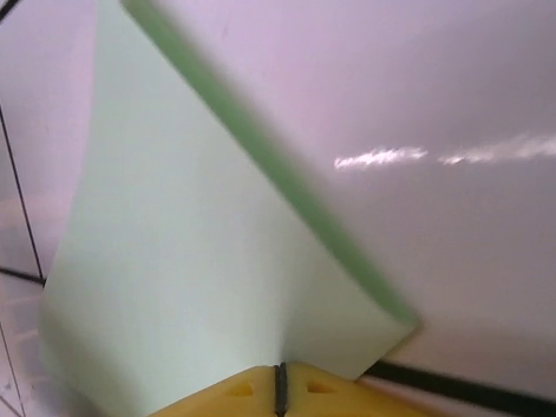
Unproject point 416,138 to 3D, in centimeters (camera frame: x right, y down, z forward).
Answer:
(1.9, -1.0, 6.5)

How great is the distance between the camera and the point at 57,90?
0.143m

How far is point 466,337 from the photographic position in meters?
0.065

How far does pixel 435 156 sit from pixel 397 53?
1.5cm

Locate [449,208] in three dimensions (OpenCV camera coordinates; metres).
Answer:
(0.023, 0.000, 0.063)

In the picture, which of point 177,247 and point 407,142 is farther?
point 177,247

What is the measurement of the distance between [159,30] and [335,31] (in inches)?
1.83

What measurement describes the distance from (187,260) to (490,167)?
0.074 metres

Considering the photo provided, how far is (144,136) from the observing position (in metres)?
0.113

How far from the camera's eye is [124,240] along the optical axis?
133mm

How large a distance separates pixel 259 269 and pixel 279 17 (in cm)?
4.7

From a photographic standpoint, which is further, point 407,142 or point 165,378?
point 165,378

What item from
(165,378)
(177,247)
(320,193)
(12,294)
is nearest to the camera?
(320,193)

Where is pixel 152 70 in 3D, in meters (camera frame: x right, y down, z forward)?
(-0.028, -0.031, 0.105)

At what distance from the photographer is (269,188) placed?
0.284 ft

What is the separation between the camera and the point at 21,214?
193 mm

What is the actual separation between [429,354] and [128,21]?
0.311ft

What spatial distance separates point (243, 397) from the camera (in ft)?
0.246

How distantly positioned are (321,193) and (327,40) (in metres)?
0.024

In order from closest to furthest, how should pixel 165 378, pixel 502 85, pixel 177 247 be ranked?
1. pixel 502 85
2. pixel 177 247
3. pixel 165 378

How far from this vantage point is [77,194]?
0.149m

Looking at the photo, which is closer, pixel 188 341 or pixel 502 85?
pixel 502 85

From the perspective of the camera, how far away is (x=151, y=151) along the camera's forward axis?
0.112 meters
